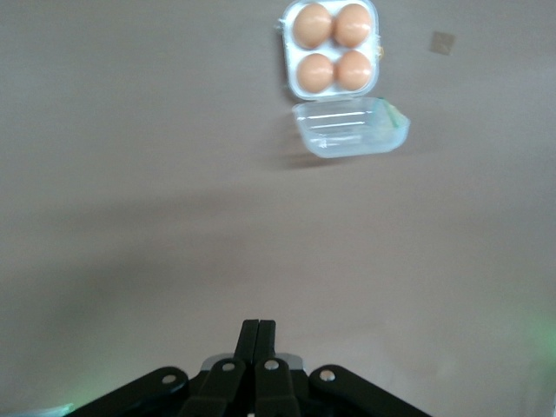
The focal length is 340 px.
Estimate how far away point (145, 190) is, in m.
0.425
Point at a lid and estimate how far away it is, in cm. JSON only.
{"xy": [361, 125], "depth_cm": 40.0}
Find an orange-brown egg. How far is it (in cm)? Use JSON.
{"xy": [315, 69], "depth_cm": 35.7}
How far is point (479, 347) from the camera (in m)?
0.558
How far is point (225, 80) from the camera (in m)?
0.395
